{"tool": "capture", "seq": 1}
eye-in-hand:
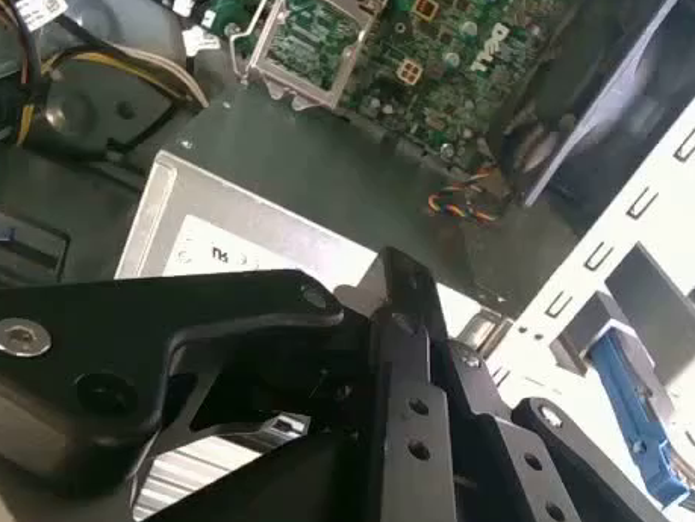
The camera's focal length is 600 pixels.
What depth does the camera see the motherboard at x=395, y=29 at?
31.9 cm
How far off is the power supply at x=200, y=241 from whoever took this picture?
22.3 cm
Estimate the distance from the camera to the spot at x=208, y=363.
9.3 cm
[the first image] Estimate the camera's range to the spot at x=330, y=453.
8.3 cm
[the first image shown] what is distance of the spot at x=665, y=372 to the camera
26.2 cm
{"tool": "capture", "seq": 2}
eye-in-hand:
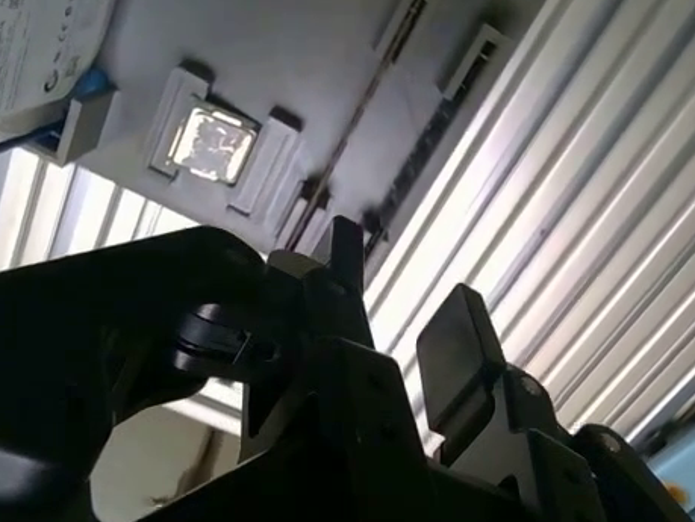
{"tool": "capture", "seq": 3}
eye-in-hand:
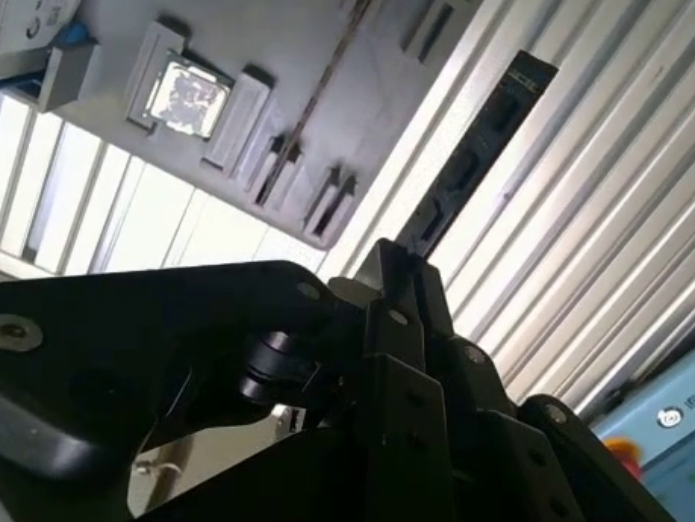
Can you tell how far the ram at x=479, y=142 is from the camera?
14.3 cm
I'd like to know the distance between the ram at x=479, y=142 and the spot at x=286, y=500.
9.9 cm
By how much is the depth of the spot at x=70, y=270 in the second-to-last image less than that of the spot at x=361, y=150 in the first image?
22.6 cm
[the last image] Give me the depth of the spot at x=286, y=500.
7.2 cm
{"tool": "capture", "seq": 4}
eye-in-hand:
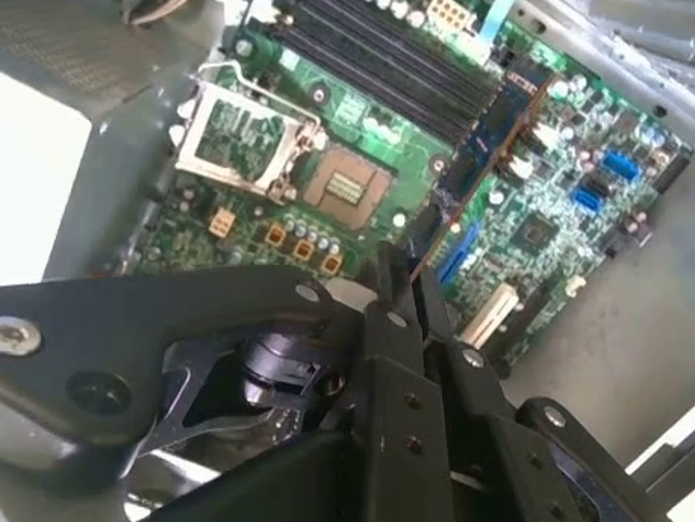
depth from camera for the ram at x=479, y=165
14.6 cm
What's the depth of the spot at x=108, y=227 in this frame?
28.6 cm
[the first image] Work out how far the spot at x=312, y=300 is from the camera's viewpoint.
11.2 cm
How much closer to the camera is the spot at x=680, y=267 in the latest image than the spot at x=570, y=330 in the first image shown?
9.2 cm
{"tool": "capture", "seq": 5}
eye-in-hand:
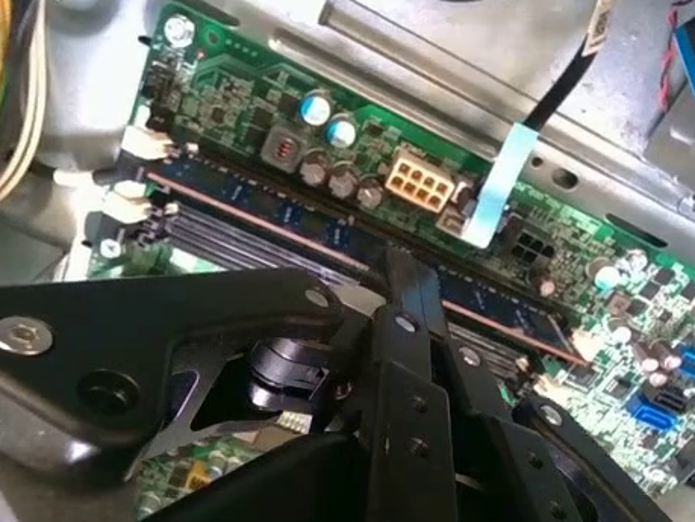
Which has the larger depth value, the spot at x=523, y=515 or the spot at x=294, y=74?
the spot at x=294, y=74
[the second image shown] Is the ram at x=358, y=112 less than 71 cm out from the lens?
yes
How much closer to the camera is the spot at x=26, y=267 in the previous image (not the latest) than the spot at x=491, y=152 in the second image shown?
10.2 cm
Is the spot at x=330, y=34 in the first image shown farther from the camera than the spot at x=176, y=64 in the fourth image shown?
yes
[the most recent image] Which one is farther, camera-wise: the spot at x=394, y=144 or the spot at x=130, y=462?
the spot at x=394, y=144
